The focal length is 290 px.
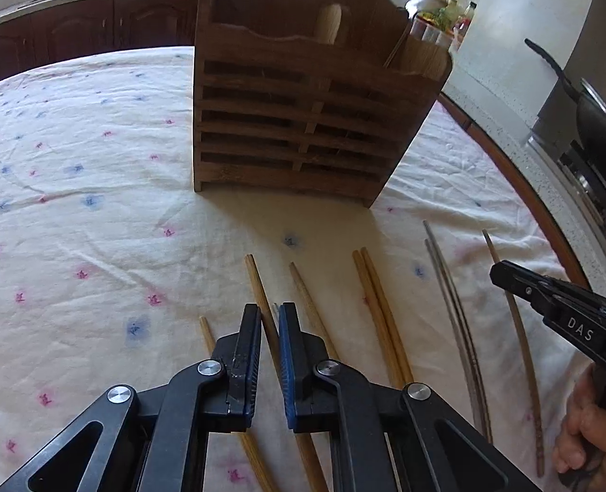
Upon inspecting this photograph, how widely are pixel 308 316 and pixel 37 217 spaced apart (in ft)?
0.634

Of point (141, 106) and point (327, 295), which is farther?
point (141, 106)

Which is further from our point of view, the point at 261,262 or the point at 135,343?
the point at 261,262

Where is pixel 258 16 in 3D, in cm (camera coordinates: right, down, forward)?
(-2.3, -14.7, 14.6)

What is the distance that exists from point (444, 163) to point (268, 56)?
0.928 feet

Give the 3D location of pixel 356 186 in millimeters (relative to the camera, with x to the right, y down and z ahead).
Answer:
(41, -45, 219)

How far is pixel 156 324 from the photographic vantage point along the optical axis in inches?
5.34

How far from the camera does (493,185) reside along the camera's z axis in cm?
35.1

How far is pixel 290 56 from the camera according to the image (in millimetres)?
128

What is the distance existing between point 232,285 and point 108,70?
1.102 feet

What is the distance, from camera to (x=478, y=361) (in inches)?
7.11

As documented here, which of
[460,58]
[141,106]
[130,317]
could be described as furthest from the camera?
[460,58]

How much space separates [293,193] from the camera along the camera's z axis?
8.64 inches

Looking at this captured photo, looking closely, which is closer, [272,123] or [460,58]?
[272,123]

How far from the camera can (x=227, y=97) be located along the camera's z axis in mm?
144

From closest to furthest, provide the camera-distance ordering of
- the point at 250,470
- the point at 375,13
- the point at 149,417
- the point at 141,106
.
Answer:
the point at 149,417
the point at 250,470
the point at 375,13
the point at 141,106

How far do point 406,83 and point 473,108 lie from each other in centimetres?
41.1

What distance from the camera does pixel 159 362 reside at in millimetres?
125

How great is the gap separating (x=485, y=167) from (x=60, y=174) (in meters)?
0.513

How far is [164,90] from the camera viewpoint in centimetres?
26.1

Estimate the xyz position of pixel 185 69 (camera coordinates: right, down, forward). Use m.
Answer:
(-0.140, -0.220, 0.298)

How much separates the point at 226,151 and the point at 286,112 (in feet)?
0.148

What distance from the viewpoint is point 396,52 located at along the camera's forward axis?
0.172 metres
